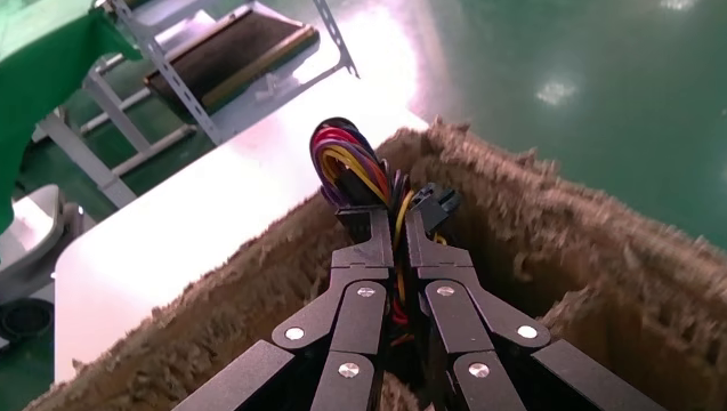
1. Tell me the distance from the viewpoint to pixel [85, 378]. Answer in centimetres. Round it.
18cm
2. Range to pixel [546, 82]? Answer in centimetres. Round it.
185cm
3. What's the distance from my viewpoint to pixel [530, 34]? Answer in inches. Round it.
83in
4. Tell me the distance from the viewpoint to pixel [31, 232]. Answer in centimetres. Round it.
169cm
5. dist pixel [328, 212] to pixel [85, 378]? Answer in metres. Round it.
0.11m
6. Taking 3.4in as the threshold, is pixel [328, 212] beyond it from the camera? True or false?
True
